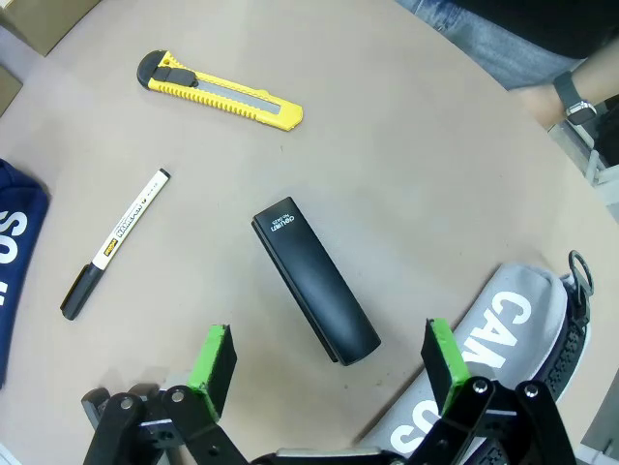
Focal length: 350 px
**Question:** From where this photo was taken, how far away is the point at (473,164)?
Options: 18 cm | 7 cm | 11 cm | 28 cm
**Answer:** 28 cm

**Question:** Straight-line distance, the point at (66,266) to the point at (522,281)?
Options: 69 cm | 36 cm
**Answer:** 36 cm

**Question:** Can you tell how far the point at (255,258) is from the camera?
Options: 57 cm | 25 cm | 86 cm | 38 cm
**Answer:** 25 cm

**Question:** What is the depth value of the point at (520,15)?
Options: 54 cm | 12 cm | 26 cm | 6 cm
**Answer:** 26 cm

